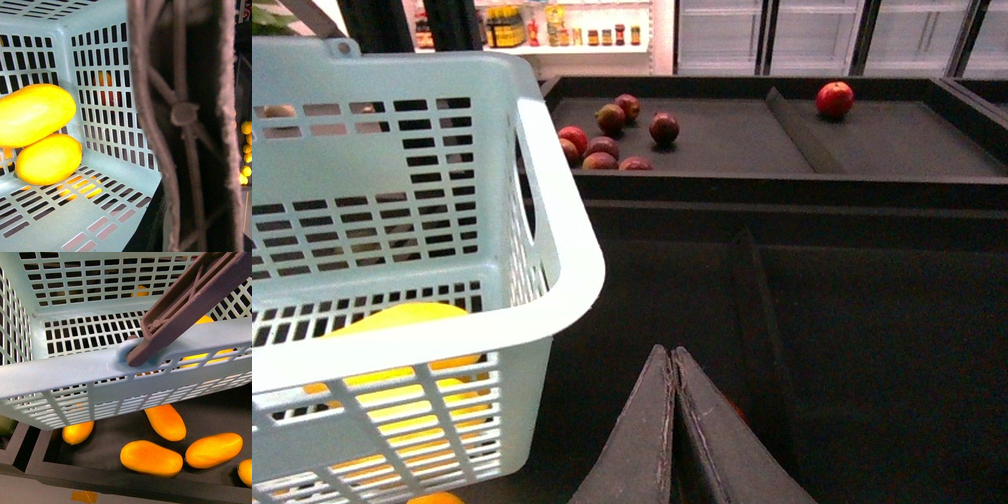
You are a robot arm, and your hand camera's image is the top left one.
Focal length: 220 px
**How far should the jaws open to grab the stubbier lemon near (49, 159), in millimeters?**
59

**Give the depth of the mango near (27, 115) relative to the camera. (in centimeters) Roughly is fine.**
24

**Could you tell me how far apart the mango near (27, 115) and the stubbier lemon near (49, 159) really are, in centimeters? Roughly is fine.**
6

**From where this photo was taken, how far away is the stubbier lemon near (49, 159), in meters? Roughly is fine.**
0.27

